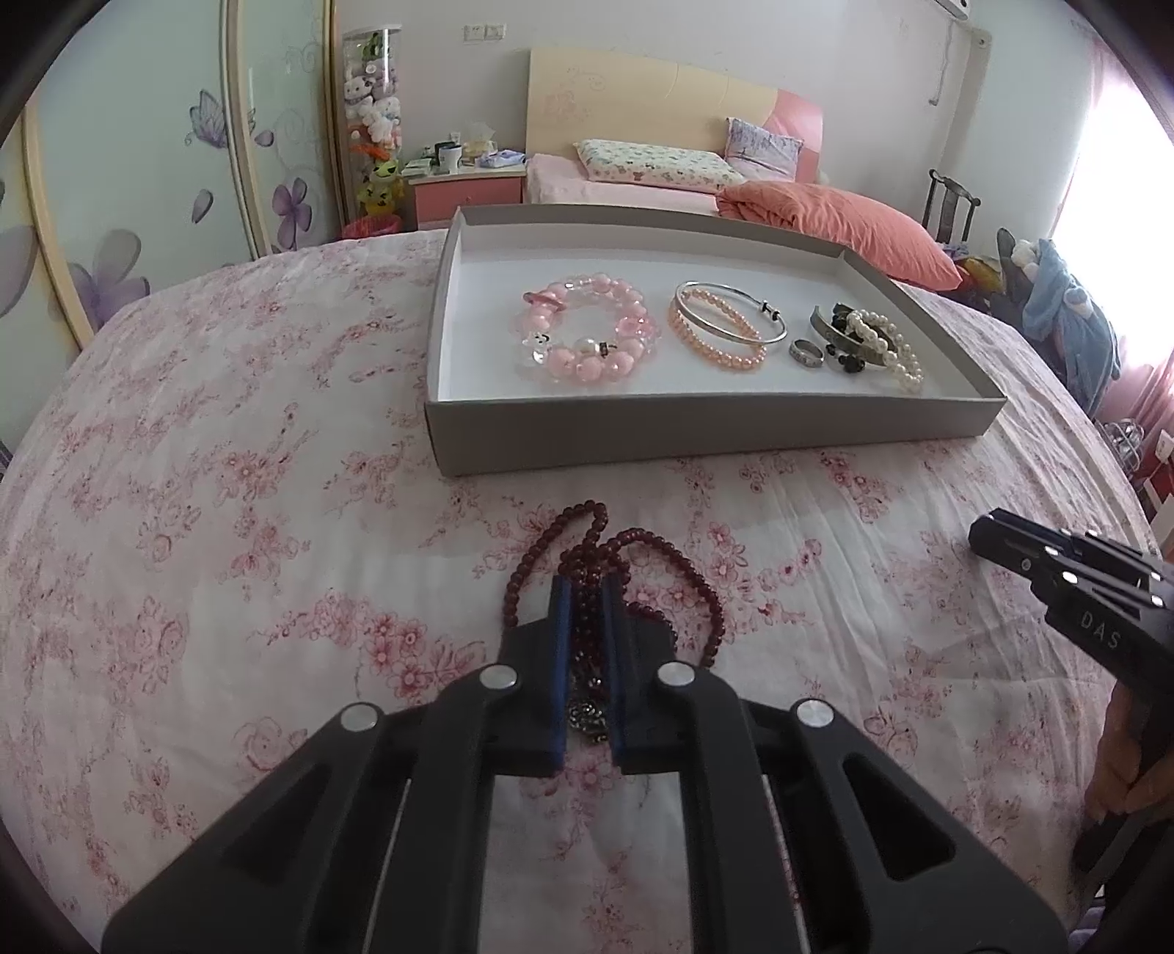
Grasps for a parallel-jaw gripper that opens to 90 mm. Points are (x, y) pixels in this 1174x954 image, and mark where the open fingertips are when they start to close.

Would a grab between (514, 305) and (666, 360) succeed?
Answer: Yes

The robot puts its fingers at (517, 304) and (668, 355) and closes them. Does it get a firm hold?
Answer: Yes

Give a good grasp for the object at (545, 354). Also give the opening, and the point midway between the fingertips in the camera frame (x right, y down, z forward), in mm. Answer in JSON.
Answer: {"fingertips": [[512, 303], [672, 358]], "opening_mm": 90, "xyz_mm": [1, -75, 215]}

